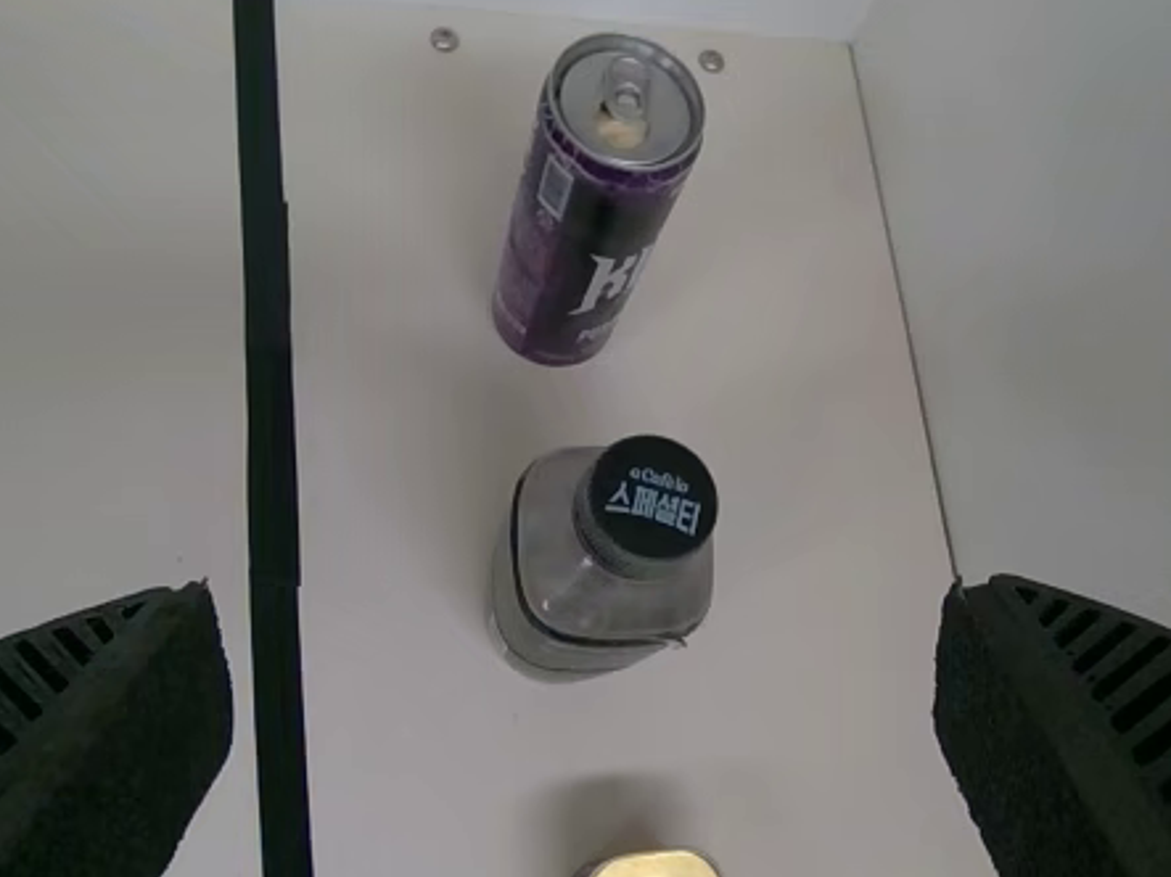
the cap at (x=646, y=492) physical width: 40 mm
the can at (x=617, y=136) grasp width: 57 mm
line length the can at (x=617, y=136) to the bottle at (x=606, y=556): 148 mm
